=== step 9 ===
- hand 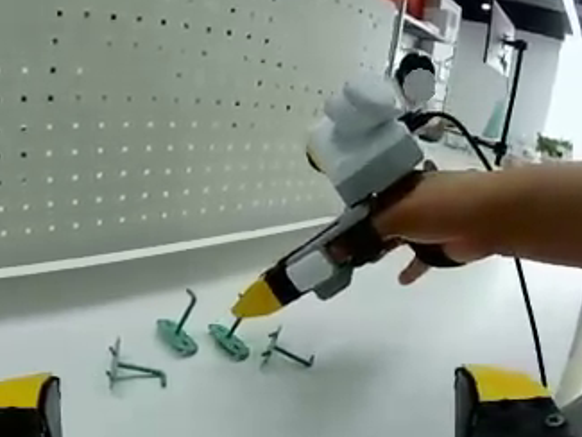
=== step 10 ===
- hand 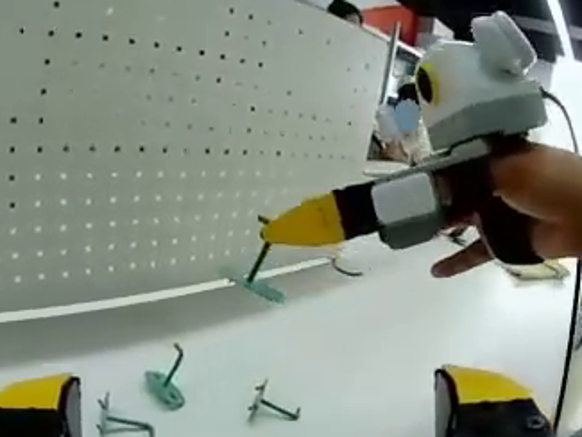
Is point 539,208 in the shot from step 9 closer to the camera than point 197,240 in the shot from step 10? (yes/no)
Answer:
Yes
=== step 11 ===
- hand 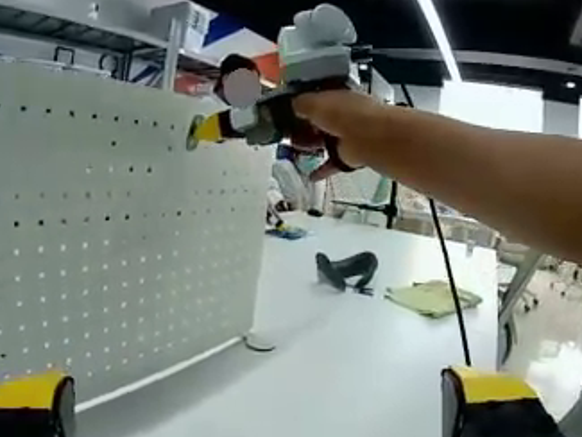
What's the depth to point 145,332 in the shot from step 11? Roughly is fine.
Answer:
432 mm
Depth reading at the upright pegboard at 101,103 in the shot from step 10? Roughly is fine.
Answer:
302 mm
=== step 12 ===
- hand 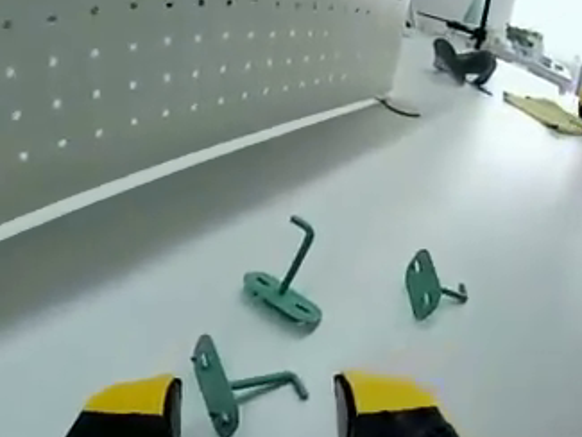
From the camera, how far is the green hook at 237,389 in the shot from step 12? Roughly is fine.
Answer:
148 mm
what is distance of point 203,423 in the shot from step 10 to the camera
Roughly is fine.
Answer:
273 mm
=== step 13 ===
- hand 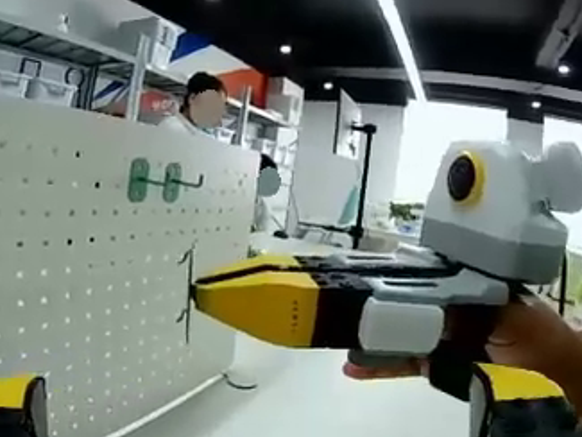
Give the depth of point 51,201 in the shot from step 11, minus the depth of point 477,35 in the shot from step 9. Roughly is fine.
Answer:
-4396 mm
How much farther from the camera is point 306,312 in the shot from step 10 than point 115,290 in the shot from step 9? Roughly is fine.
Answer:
135 mm
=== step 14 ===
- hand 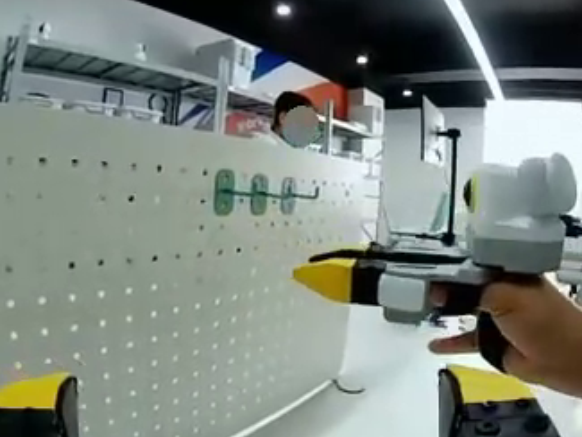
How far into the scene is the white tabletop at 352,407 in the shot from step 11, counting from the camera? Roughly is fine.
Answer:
468 mm
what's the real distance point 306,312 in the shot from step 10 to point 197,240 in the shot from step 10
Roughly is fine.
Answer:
165 mm
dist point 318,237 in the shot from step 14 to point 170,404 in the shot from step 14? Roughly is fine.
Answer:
285 mm
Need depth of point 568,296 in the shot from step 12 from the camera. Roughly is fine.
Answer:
235 mm
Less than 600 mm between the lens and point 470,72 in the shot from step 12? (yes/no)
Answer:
No
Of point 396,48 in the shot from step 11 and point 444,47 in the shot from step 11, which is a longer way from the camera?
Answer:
Point 396,48 in the shot from step 11
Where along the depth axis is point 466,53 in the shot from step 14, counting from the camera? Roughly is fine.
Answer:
4198 mm
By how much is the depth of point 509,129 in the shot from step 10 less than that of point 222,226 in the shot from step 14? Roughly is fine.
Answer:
191 mm
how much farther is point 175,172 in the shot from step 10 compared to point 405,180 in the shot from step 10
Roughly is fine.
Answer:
201 mm
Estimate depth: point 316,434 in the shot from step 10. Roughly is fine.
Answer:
287 mm
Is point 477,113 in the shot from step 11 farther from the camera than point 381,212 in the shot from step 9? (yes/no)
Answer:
Yes
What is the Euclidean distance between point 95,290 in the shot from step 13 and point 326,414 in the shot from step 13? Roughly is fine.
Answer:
385 mm
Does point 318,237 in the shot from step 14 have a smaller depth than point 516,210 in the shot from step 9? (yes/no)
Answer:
No
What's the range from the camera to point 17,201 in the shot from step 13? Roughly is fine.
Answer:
238 mm
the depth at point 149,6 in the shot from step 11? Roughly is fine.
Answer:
2853 mm
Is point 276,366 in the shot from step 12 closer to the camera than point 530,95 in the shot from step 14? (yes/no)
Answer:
Yes
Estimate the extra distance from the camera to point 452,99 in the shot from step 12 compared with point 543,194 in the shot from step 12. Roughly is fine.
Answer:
252 mm
